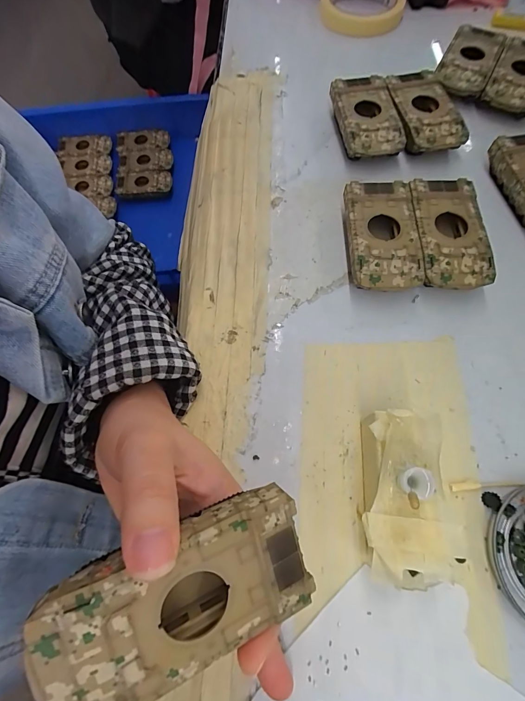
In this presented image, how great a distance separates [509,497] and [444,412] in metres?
0.058

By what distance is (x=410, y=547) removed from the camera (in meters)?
0.169

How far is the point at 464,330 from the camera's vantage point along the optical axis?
246 mm

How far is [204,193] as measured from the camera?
29.7 cm

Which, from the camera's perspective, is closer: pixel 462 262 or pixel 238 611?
pixel 238 611

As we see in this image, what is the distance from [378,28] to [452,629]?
546 mm

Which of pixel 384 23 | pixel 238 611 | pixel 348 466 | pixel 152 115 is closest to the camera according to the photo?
pixel 238 611

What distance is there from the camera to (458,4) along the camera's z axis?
399 millimetres

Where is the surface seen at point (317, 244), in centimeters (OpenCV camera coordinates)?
(4.7, -8.9, 28.2)

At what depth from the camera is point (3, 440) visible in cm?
18.9

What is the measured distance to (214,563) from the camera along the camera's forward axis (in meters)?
0.128

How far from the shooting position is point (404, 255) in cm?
24.5

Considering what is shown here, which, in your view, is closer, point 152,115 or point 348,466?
point 348,466

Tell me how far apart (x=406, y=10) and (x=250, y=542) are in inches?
22.42

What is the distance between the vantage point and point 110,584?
11.4cm

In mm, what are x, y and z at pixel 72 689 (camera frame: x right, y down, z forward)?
(-62, 110, 113)

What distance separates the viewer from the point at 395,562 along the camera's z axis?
16.8 cm

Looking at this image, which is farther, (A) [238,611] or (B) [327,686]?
(B) [327,686]

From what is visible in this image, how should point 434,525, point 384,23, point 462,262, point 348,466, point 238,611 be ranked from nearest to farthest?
point 238,611 < point 434,525 < point 348,466 < point 462,262 < point 384,23

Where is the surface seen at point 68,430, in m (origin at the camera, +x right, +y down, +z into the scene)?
(-0.111, 0.046, 0.196)

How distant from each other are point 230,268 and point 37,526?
211 millimetres

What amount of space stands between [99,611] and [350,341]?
0.203 metres

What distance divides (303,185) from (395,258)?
11.9cm
